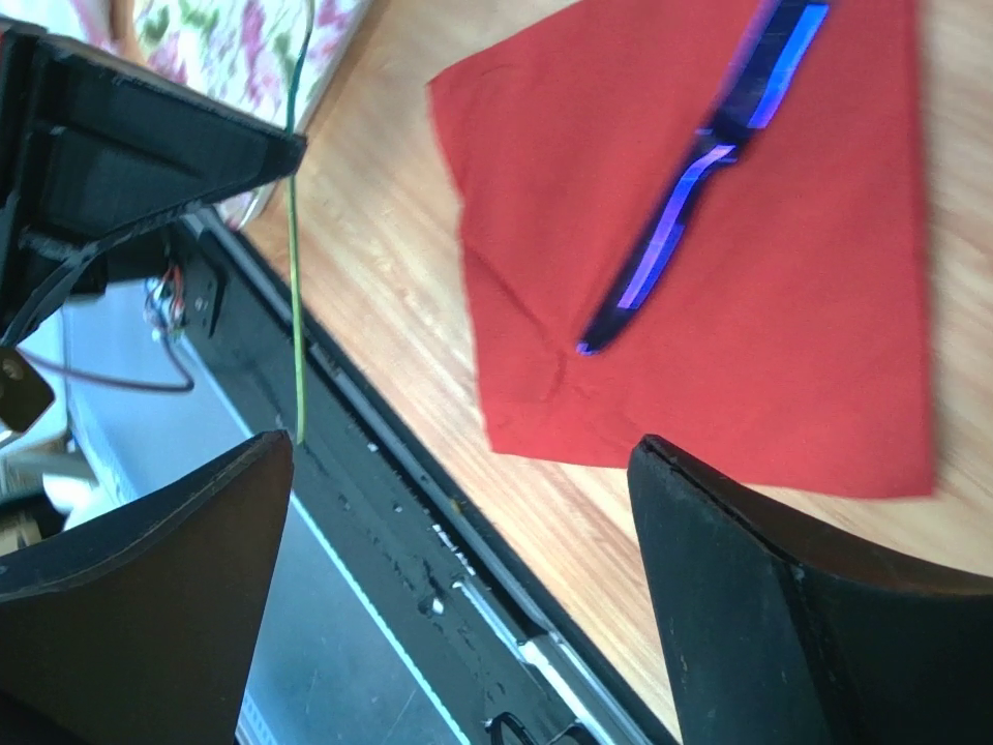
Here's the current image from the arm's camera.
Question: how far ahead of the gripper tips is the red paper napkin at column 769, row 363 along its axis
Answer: 78 millimetres.

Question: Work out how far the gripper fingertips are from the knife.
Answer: 172 millimetres.

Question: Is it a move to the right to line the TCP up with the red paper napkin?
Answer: Yes.

